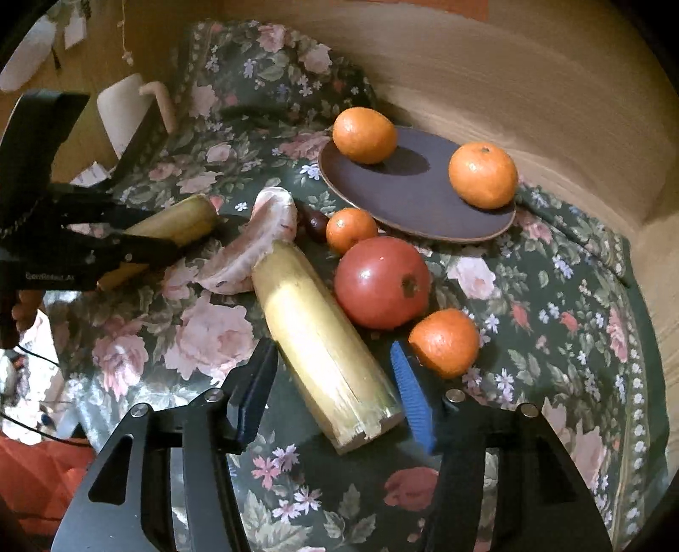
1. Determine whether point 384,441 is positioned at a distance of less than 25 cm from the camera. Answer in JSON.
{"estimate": true}
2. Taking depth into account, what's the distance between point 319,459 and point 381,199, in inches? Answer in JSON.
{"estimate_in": 7.5}
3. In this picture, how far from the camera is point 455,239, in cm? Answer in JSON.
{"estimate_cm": 16.6}
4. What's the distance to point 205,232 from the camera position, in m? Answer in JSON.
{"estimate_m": 0.176}
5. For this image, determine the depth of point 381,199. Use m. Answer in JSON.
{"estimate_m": 0.210}
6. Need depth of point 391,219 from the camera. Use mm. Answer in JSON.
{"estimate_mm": 188}
